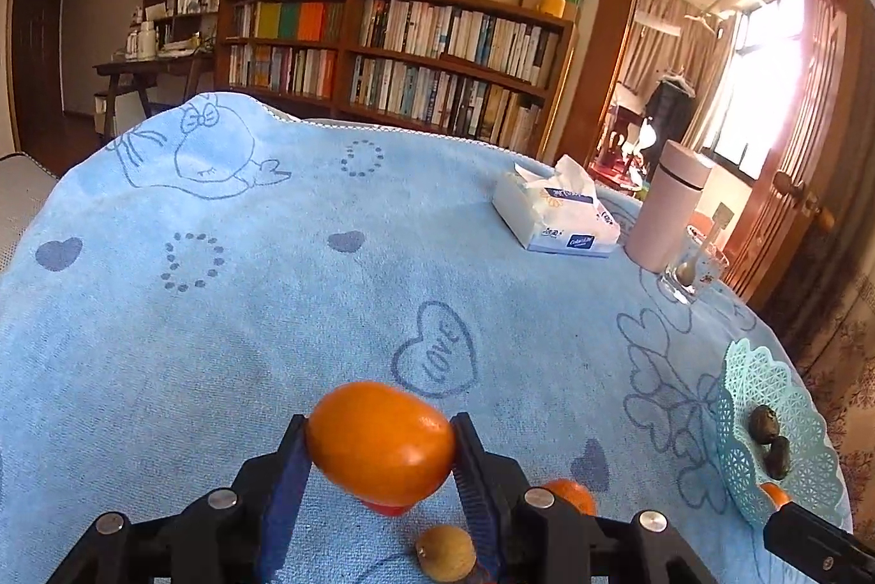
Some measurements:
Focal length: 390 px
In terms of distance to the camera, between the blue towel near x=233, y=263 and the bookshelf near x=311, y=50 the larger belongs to the bookshelf.
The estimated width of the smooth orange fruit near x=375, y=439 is 1.7 inches.
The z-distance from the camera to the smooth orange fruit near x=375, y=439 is 3.9 inches.
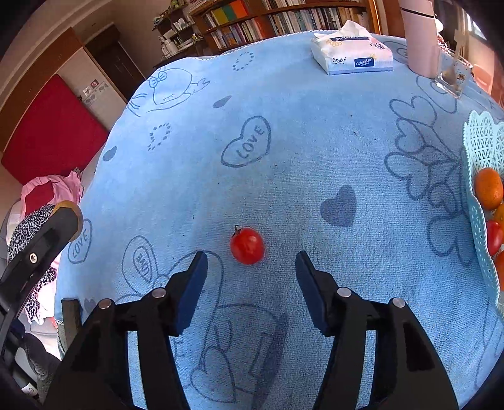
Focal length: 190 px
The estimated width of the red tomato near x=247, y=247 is 1.0 inches.
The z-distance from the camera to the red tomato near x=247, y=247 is 5.5 inches.
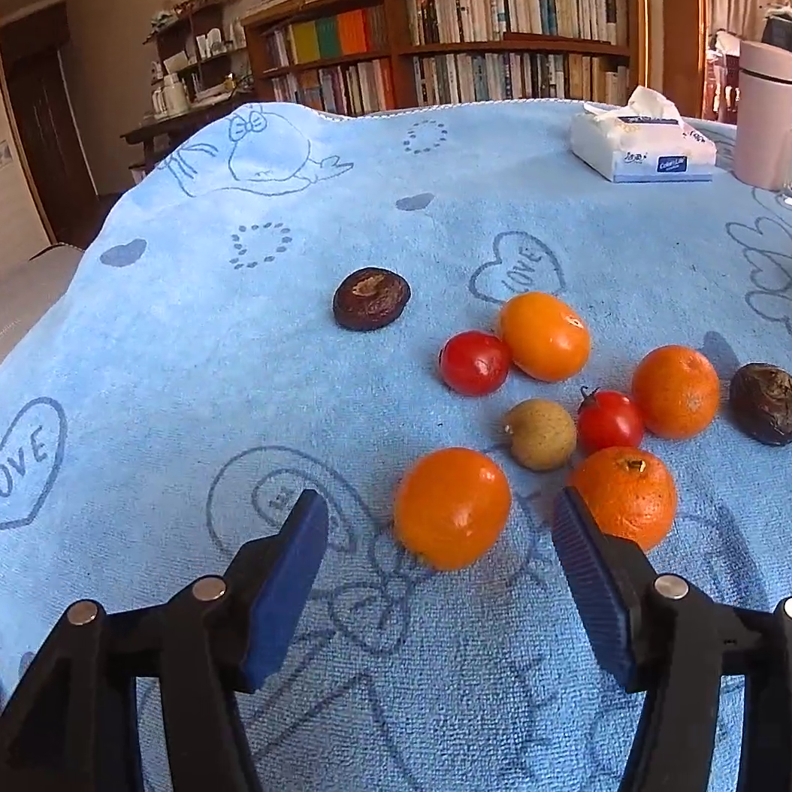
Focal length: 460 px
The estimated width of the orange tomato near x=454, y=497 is 1.4 inches.
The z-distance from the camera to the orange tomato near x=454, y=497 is 5.4 inches.
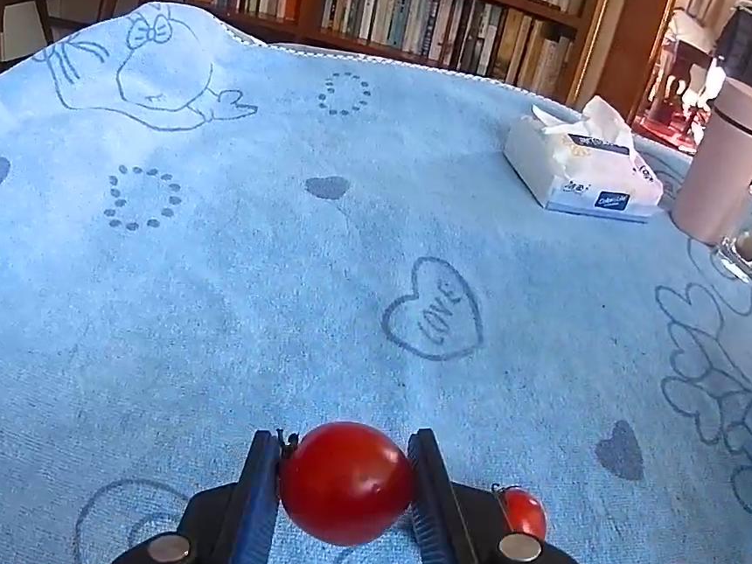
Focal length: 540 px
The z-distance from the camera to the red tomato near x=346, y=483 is 4.2 inches.
